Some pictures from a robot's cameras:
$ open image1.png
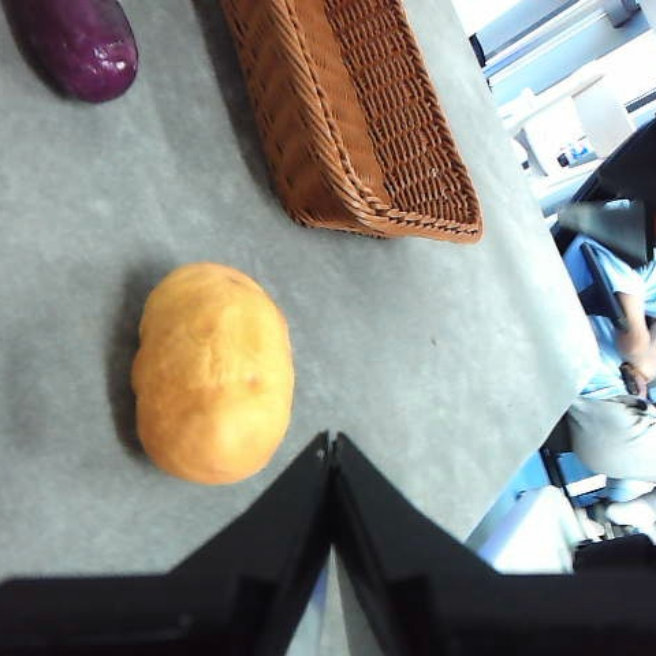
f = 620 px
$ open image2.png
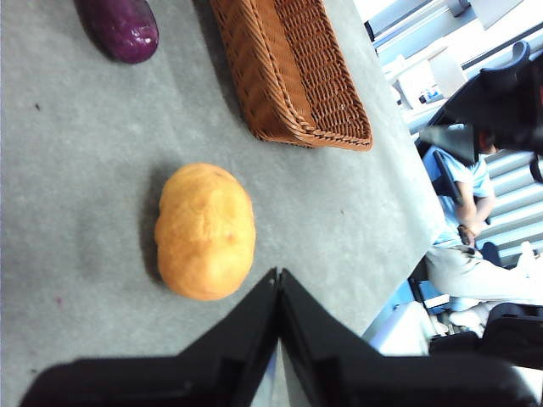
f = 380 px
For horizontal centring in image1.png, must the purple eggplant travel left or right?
Right.

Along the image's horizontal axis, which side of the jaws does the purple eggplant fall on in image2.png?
Left.

